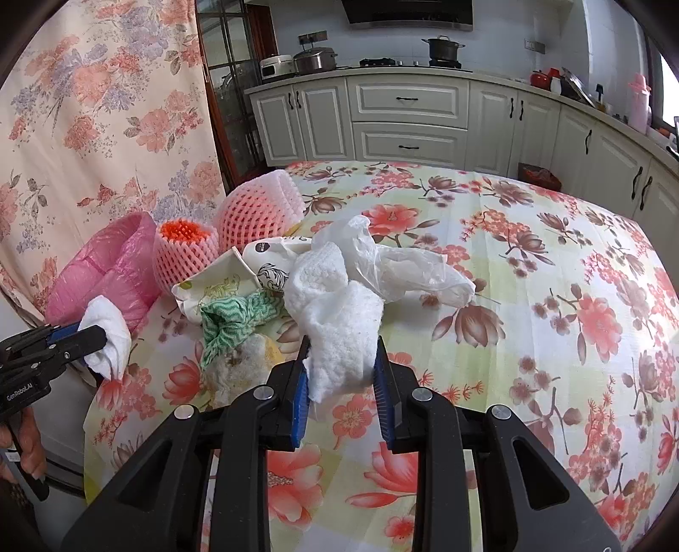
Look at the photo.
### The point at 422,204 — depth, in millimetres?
The point at 422,204 sits about 344 mm away.

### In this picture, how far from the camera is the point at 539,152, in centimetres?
Its depth is about 110.5 cm.

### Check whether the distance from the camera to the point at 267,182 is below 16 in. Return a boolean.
true

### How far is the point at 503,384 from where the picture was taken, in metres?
Maybe 0.165 m.

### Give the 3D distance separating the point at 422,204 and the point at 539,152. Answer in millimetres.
Approximately 1490 mm.

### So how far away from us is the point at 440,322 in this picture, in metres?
Looks like 0.213 m.

